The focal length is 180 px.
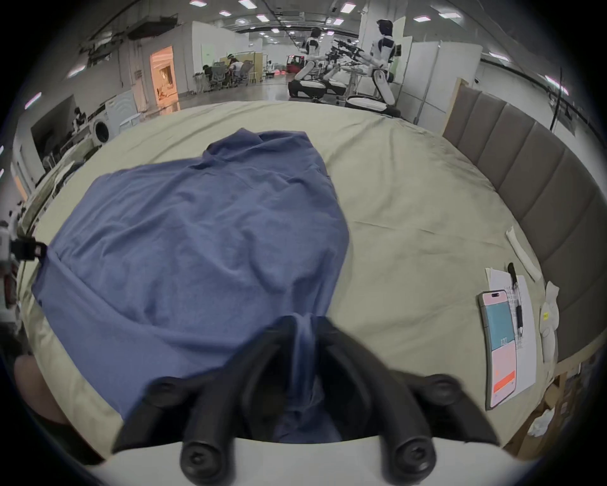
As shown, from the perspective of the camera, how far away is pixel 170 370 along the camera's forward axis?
0.09 metres

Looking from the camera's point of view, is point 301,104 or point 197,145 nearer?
point 197,145

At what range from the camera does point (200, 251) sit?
0.14 m

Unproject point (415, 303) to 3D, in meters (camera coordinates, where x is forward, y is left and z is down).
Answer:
(0.151, -0.112, 0.061)

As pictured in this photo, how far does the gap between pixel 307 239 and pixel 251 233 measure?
5.2 cm

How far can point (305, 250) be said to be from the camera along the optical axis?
0.15m

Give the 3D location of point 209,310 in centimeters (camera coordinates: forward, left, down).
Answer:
(12.0, 7.2, 5.1)

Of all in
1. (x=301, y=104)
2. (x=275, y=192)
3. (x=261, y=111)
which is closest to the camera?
(x=275, y=192)

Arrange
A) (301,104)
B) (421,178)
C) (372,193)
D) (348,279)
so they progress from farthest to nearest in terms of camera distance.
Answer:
(301,104)
(421,178)
(372,193)
(348,279)

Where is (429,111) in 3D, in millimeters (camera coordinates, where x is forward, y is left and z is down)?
(1850, -1986, -2066)

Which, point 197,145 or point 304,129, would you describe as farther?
point 304,129

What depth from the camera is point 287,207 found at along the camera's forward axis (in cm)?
18.5

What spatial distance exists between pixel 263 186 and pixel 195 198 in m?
0.08

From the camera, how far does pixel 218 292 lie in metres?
0.13

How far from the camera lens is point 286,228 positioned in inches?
6.62

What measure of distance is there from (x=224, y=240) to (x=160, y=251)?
0.233 ft

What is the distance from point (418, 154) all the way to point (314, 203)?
0.42 meters

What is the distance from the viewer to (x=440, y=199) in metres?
0.27

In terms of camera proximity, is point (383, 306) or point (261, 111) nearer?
point (383, 306)

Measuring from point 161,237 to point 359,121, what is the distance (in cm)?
64.5

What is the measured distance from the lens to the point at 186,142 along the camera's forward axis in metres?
0.34

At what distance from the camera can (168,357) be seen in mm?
91

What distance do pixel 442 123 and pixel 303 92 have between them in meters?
2.51
